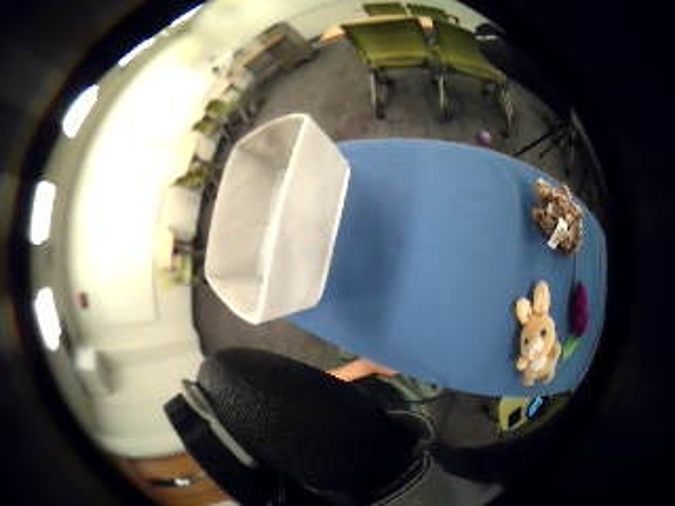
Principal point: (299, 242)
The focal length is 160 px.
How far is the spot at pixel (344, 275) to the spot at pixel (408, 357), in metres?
approximately 0.208 metres
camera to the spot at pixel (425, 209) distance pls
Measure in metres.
approximately 0.248 metres
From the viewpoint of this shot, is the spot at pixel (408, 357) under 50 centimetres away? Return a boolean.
true
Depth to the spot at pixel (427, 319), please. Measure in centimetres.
approximately 22.2 centimetres
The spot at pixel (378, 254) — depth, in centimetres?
approximately 29.0 centimetres
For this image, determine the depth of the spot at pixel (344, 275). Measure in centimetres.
approximately 32.3 centimetres
